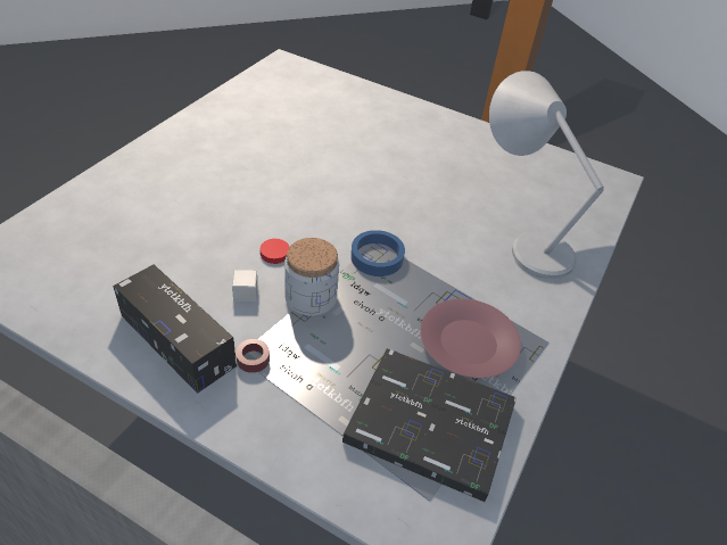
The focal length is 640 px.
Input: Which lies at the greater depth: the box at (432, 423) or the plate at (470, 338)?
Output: the plate
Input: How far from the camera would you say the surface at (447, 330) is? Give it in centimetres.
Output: about 103.7 centimetres
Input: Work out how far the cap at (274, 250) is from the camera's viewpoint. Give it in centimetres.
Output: about 112.6 centimetres
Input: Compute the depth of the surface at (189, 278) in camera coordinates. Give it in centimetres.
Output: about 108.2 centimetres
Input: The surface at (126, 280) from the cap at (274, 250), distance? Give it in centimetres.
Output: about 26.1 centimetres
